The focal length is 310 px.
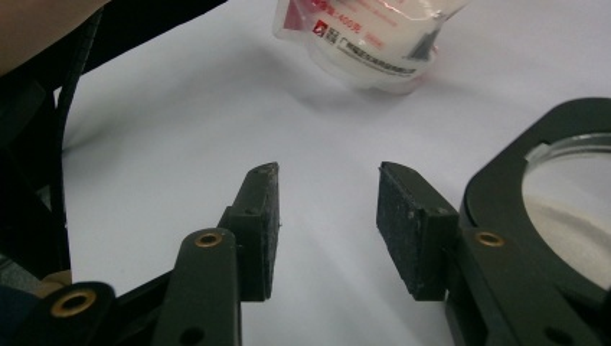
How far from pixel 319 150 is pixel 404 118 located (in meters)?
0.067

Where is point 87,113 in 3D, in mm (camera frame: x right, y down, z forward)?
(-245, -67, 350)

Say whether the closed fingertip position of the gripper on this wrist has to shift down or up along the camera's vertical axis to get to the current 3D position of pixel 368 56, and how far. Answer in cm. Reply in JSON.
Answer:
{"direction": "up", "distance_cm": 8.2}

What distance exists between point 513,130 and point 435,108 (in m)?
0.052

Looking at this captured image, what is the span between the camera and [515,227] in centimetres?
8.7

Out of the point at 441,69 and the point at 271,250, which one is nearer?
the point at 271,250

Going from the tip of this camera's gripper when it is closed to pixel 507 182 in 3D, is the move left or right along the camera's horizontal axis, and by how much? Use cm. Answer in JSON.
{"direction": "right", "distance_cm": 5.4}

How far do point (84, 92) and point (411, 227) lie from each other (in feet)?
1.434

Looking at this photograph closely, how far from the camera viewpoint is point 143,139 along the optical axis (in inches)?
11.61

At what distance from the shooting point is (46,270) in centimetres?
37.6

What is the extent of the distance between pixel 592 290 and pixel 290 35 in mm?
232

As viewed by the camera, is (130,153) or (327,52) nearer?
(327,52)

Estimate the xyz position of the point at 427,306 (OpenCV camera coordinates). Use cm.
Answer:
(6.1, 6.6, 15.5)

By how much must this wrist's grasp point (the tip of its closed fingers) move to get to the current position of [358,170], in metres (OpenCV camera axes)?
(0.027, -0.008, 0.102)

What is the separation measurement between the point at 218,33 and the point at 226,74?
9.4cm

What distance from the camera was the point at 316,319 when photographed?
0.164 m

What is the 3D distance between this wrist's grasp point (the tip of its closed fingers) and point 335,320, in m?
0.086

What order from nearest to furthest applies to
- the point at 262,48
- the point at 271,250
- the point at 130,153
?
the point at 271,250
the point at 130,153
the point at 262,48

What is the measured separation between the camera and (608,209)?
6.35 inches

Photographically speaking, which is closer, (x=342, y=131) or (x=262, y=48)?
(x=342, y=131)

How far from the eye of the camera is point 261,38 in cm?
35.1

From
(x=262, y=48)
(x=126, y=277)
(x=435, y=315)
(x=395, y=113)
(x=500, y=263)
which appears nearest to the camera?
(x=500, y=263)

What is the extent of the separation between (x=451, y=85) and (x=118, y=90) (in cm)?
35.2

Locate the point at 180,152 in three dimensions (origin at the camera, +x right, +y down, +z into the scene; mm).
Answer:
(-107, -18, 271)

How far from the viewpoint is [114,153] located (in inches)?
11.55

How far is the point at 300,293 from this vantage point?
0.175m

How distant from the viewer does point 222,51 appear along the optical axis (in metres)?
0.357
